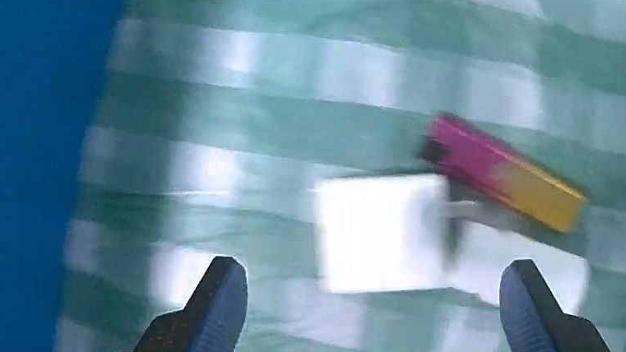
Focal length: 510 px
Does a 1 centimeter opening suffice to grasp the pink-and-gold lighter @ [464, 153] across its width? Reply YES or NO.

NO

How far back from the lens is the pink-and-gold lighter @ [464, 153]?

22.4 centimeters

